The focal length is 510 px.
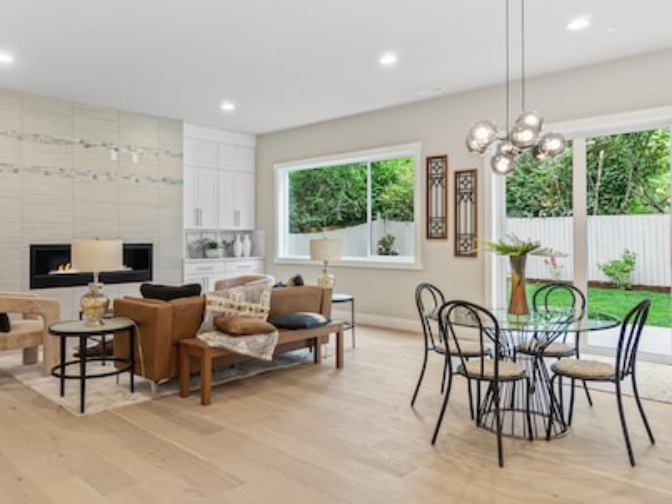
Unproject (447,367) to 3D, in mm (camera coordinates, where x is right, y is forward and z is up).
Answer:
(726, 3387, -755)

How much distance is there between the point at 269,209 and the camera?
861cm

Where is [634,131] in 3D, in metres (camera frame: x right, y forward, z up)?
(2.94, 5.13, 1.20)

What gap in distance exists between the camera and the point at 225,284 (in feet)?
20.4

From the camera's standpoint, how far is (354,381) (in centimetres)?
442

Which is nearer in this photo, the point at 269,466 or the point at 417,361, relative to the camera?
the point at 269,466

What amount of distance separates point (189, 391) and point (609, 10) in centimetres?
437

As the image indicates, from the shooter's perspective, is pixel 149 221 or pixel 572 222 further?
pixel 149 221

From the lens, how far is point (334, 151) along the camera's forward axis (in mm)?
7669

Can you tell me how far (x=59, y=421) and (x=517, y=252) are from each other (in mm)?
3279

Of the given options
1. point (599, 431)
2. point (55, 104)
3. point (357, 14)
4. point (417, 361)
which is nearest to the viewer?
point (599, 431)

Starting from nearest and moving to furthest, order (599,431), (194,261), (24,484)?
(24,484) < (599,431) < (194,261)

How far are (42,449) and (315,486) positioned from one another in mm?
1643

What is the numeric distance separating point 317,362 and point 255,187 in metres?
4.56

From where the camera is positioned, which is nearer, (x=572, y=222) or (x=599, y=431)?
(x=599, y=431)

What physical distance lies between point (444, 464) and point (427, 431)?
475mm

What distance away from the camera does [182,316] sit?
13.1ft

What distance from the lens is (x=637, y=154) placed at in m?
5.14

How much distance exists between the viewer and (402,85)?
5934mm

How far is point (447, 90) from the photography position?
614 centimetres

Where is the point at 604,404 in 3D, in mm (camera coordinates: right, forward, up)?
(1957, 3819, -1112)

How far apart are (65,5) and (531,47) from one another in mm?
3922

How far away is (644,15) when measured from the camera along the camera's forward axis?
4065mm
